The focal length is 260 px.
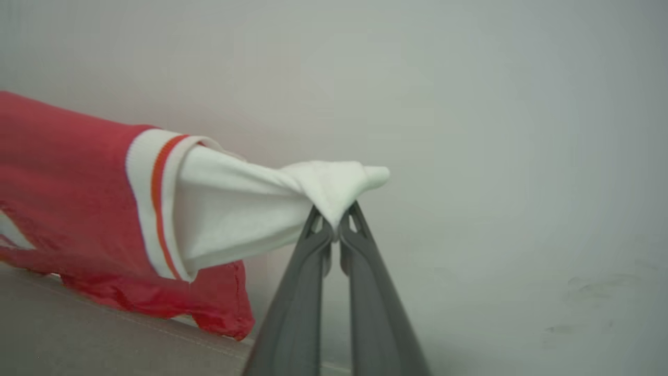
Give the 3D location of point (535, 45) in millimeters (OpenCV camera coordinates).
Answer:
(161, -111, 193)

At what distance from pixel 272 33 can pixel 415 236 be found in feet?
0.845

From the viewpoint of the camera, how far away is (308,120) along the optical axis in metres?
0.248

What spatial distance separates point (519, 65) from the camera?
20.2 centimetres

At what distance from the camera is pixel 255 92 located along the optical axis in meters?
0.240

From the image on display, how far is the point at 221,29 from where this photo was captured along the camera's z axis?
0.217 meters

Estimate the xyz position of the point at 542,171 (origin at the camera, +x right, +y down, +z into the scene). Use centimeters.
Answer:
(20.5, -1.4, 24.2)

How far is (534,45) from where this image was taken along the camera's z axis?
193 millimetres

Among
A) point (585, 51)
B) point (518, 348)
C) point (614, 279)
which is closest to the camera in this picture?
point (585, 51)

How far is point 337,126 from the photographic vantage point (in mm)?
247

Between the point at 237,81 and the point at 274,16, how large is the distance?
0.219 ft

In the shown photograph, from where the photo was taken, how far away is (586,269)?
29.3 centimetres

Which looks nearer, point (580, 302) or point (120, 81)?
point (120, 81)

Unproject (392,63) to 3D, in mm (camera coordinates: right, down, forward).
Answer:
(51, -104, 214)

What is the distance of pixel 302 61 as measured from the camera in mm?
222

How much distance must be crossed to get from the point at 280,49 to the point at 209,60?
0.229ft

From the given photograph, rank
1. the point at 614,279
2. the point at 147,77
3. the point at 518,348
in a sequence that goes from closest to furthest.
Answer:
the point at 147,77, the point at 614,279, the point at 518,348

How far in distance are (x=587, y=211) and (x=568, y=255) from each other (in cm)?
6.3

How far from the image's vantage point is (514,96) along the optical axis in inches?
8.41

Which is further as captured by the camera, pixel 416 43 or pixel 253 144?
pixel 253 144

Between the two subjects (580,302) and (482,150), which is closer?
(482,150)

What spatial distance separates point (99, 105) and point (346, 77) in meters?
0.270

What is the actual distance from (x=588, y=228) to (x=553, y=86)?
173 mm
